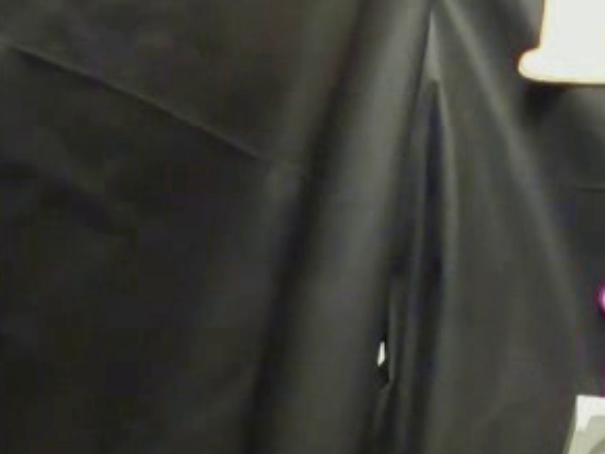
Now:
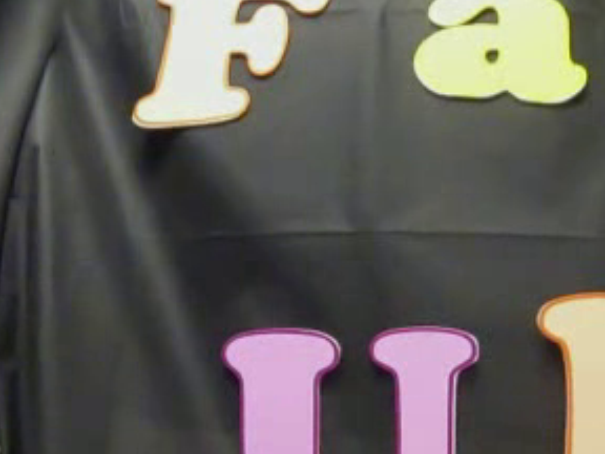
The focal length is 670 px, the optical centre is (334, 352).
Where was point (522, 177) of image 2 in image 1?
out of view
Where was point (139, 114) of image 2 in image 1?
[525, 66]
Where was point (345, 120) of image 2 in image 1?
out of view
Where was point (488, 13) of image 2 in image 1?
out of view
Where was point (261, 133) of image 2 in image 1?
out of view
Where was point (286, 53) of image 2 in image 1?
out of view
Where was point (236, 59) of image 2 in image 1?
out of view
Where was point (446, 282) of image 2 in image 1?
out of view
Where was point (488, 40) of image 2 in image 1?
out of view
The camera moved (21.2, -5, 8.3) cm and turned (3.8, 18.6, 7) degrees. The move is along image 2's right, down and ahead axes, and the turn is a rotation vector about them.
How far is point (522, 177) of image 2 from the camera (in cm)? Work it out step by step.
Same point in image 1: out of view, so can't triangulate
Estimated depth: about 76.5 cm
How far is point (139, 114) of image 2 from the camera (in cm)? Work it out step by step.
Same point in image 1: (525, 66)
Lens distortion: too large to triangulate
Estimated depth: about 89.8 cm
